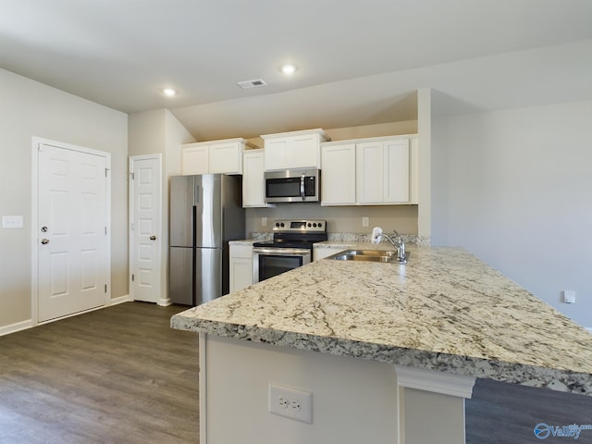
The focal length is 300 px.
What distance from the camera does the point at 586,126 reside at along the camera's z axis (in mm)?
3248

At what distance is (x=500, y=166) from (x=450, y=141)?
25.2 inches

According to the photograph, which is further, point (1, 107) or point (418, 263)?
point (1, 107)

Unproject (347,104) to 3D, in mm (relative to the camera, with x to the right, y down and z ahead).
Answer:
(628, -1432, 3676)

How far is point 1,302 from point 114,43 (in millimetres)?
2817

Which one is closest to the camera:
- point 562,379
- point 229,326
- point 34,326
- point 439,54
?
point 562,379

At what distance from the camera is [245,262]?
3.87 meters

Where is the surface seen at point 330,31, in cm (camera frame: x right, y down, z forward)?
(29, -158, 250)

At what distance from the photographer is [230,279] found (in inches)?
157

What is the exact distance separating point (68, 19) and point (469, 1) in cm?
302

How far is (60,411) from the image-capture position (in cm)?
186

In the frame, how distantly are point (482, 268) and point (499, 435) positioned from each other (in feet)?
3.04

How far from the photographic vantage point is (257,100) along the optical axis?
3.86 metres

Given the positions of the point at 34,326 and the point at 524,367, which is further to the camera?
the point at 34,326

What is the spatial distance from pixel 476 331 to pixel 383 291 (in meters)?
0.42

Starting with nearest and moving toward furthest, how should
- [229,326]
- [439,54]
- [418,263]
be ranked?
1. [229,326]
2. [418,263]
3. [439,54]

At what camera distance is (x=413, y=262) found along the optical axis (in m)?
1.92

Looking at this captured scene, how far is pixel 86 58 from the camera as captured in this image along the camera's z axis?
2.92 m

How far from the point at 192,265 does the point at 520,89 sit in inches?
171

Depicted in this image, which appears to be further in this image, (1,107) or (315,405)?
(1,107)

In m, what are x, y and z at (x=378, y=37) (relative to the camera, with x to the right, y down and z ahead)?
(0.71, -1.58, 2.57)

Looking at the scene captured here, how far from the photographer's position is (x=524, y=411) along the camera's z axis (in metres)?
1.87

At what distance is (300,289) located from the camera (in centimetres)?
114
